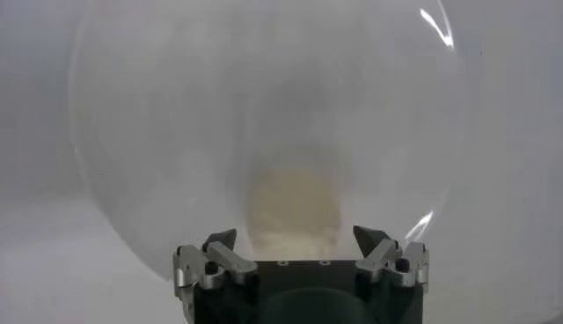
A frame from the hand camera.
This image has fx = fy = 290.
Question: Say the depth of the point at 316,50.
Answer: 0.239 metres

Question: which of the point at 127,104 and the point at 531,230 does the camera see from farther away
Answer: the point at 531,230

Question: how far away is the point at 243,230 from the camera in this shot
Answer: 0.243 metres

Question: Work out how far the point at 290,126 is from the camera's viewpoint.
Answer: 0.243 metres

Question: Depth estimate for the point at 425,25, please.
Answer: 0.242 metres

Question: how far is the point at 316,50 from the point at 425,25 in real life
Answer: 0.096 metres

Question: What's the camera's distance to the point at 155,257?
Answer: 0.227 metres

